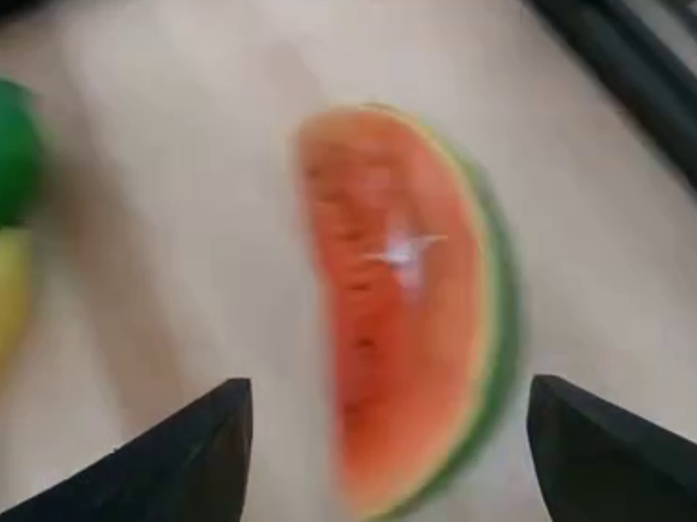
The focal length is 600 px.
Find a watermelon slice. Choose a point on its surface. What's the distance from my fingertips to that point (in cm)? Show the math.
Where the fingertips would meet: pixel (393, 403), depth: about 10.9 cm
Watermelon slice: pixel (409, 234), depth: about 19.5 cm
Forward = object depth - fingertip depth = 19.5 - 10.9 = 8.6 cm
Right of the fingertips: about 1.4 cm
Down from the fingertips: about -4.0 cm
Total distance = sqrt(forward^2 + right^2 + down^2) = sqrt(8.6^2 + 1.4^2 + (-4.0)^2) = 9.6 cm
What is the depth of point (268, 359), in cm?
21.8
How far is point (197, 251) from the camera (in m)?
0.236
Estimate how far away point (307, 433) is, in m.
0.207
